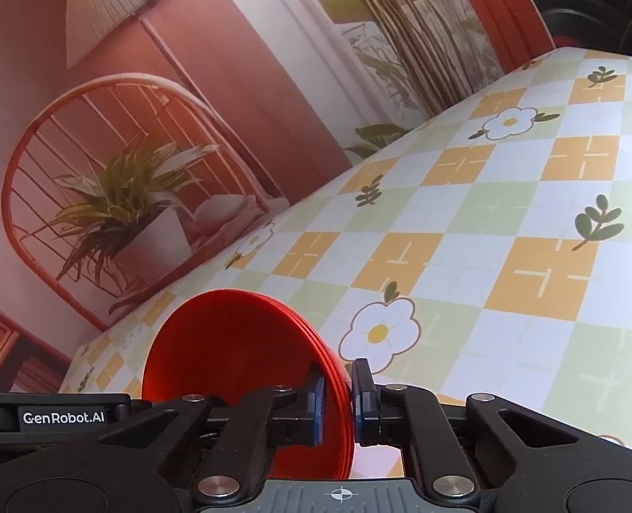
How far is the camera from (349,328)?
0.263 m

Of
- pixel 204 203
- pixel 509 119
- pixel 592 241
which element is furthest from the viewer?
pixel 204 203

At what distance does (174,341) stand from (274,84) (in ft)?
1.424

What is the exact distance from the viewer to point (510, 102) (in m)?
0.343

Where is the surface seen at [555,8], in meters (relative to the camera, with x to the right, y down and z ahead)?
(0.410, -0.445, 0.504)

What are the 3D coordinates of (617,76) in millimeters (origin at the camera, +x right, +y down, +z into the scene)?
(276, -174, 264)

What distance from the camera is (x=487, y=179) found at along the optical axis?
28.2 cm

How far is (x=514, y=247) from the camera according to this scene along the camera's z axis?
0.221m

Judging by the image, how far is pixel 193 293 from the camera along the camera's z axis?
1.524ft

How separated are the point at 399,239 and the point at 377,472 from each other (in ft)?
0.568

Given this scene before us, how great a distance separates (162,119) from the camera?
1.649 ft

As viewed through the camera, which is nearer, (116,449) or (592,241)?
(116,449)

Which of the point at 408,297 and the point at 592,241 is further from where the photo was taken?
the point at 408,297

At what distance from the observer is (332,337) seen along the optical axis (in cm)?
26.7

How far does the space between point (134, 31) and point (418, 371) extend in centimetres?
51.4

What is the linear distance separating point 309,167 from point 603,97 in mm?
414

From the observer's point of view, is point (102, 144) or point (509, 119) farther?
point (102, 144)

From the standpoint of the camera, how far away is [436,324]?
22.0cm

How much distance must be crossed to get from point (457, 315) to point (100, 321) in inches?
25.78

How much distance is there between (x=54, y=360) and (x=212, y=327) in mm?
705

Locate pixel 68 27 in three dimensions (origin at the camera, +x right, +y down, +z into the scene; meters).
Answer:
(-0.334, -0.309, 0.391)

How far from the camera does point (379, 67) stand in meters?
0.513

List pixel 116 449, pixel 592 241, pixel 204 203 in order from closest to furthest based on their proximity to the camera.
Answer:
1. pixel 116 449
2. pixel 592 241
3. pixel 204 203
